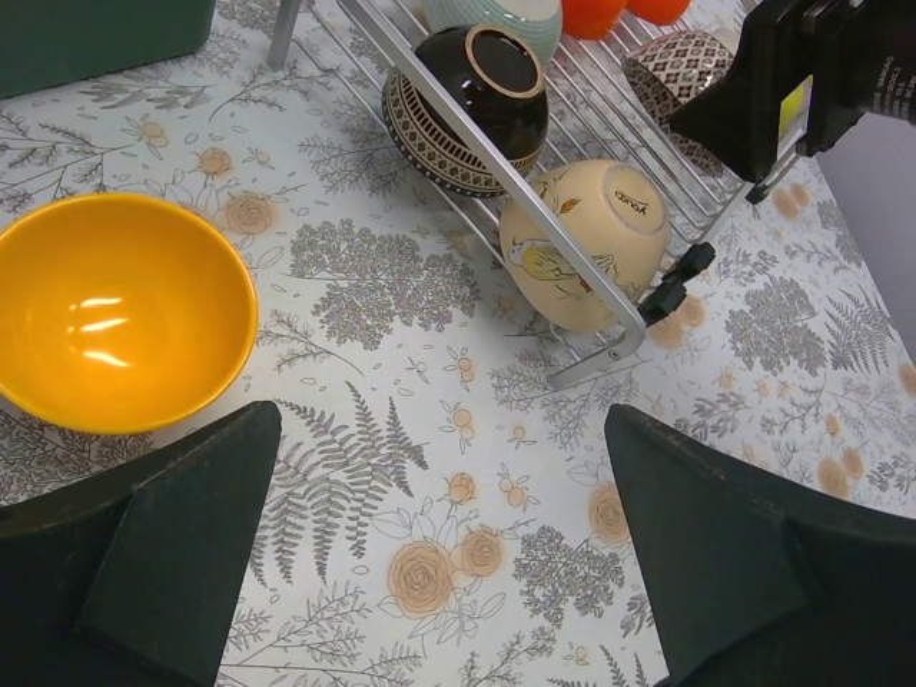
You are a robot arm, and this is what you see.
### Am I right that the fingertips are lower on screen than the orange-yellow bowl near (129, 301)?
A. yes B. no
A

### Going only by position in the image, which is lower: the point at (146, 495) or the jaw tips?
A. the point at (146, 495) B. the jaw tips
A

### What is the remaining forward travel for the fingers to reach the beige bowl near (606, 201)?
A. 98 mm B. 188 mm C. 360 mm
B

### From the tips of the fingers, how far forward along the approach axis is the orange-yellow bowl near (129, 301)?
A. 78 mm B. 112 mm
B

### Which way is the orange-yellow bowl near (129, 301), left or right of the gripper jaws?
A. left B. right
A

